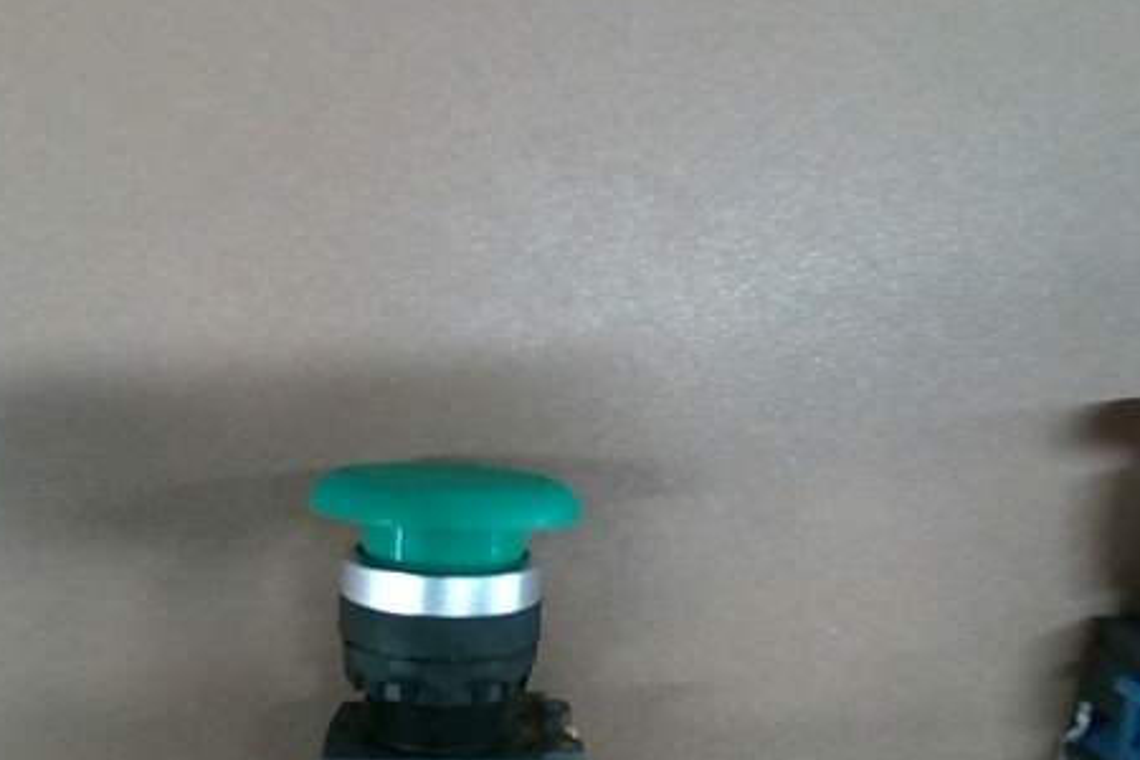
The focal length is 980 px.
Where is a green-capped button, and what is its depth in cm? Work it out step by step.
Location: (444, 520)
Edges: (333, 518), (578, 518)
Span in the image = 578 − 333 = 245 px
Physical span ≈ 3.4 cm
Depth = focal length × physical span / span in the image = 980 × 3.4 / 245 = 13.6 cm
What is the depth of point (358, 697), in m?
0.161
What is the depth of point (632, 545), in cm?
16.0
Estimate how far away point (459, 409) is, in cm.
15.7
